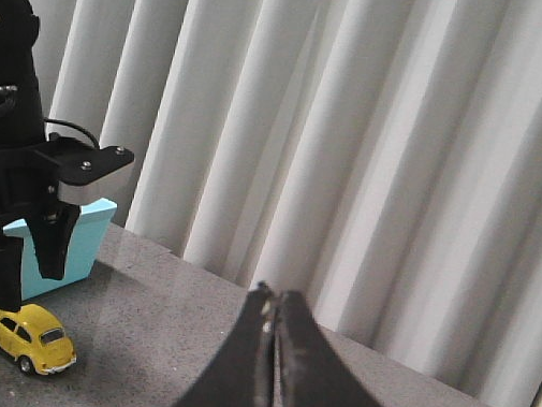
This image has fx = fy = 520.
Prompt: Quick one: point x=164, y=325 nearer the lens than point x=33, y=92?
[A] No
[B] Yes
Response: [A] No

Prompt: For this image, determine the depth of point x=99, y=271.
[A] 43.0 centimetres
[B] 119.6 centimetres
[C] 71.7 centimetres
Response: [C] 71.7 centimetres

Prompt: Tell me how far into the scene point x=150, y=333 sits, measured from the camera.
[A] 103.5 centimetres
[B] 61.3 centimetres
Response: [B] 61.3 centimetres

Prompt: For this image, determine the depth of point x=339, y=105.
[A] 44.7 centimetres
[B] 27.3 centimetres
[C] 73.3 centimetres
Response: [C] 73.3 centimetres

